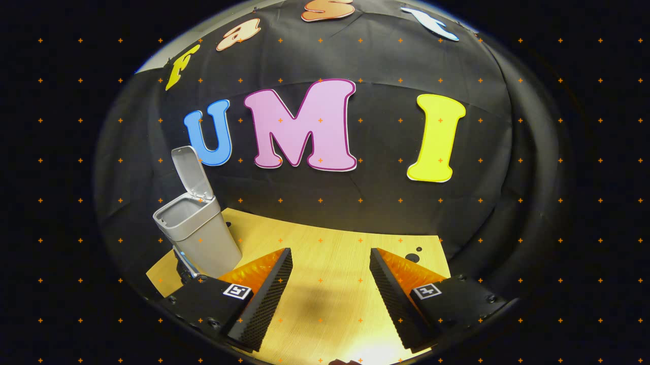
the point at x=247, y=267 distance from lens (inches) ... 4.0
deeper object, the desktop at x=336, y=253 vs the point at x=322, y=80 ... desktop at x=336, y=253
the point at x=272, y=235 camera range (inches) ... 27.1
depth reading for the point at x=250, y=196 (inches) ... 29.6
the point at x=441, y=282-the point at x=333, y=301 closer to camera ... point at x=441, y=282
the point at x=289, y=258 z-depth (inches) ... 5.5
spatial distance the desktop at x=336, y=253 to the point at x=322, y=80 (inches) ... 27.4
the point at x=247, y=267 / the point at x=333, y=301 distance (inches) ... 17.2
